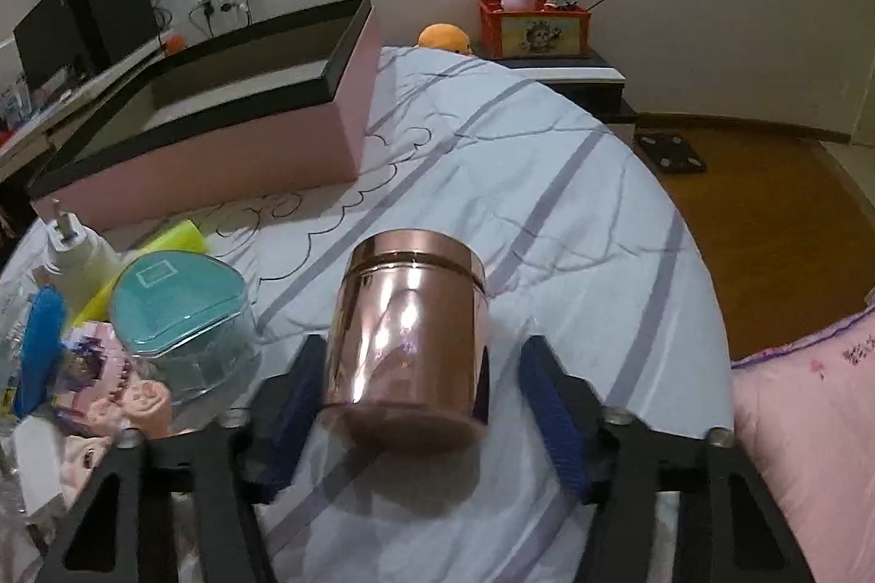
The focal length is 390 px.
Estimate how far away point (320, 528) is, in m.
0.09
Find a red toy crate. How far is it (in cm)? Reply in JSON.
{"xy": [542, 32], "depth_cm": 97.8}
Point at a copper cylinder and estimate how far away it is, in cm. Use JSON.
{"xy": [407, 369], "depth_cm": 8.1}
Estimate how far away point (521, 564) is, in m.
0.07
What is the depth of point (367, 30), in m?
0.27
